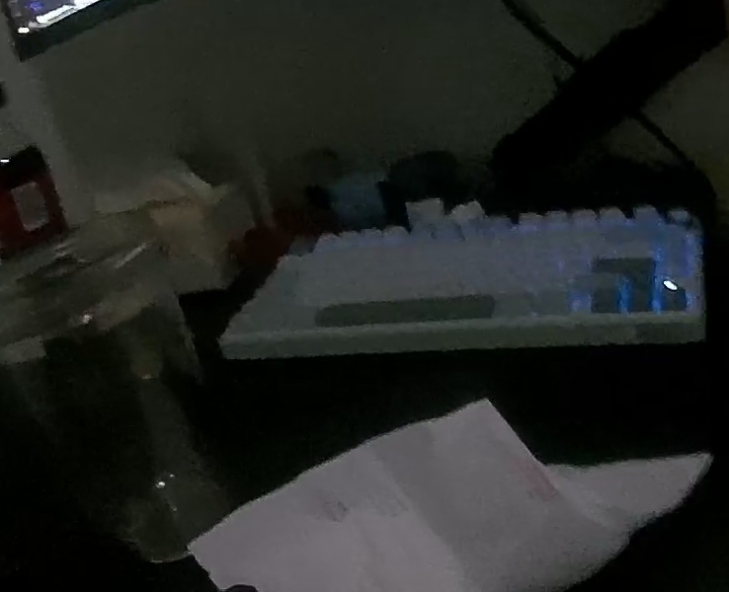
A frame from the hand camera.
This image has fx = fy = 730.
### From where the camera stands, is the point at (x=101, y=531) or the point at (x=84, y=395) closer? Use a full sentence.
Out of the point at (x=101, y=531) and the point at (x=84, y=395), closest to the camera is the point at (x=84, y=395).

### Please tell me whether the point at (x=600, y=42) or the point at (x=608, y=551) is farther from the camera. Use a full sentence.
Between the point at (x=600, y=42) and the point at (x=608, y=551), the object deeper in the scene is the point at (x=600, y=42).

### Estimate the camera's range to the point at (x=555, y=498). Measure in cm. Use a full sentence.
The camera's distance to the point at (x=555, y=498) comes out to 23.5 cm.

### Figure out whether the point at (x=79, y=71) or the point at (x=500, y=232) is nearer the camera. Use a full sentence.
From the camera's viewpoint, the closer of the point at (x=500, y=232) and the point at (x=79, y=71) is the point at (x=500, y=232).

